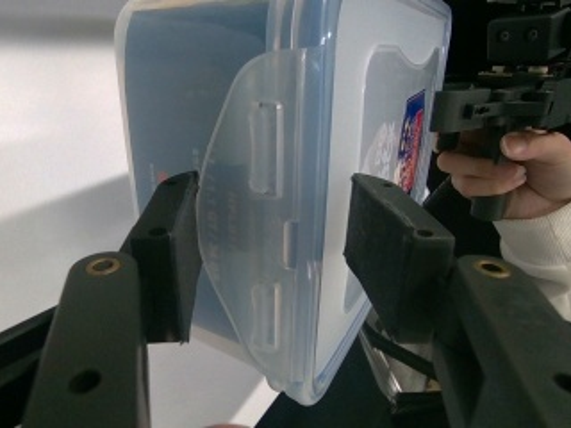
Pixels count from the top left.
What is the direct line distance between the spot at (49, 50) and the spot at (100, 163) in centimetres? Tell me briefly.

6.5 centimeters or so.

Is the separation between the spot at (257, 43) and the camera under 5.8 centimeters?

No.

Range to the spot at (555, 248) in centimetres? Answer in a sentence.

It's about 31.0 centimeters away.

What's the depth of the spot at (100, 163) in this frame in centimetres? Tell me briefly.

Somewhere near 18.8 centimeters.

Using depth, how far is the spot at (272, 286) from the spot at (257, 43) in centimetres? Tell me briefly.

Approximately 7.1 centimeters.

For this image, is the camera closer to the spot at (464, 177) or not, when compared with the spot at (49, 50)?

No.

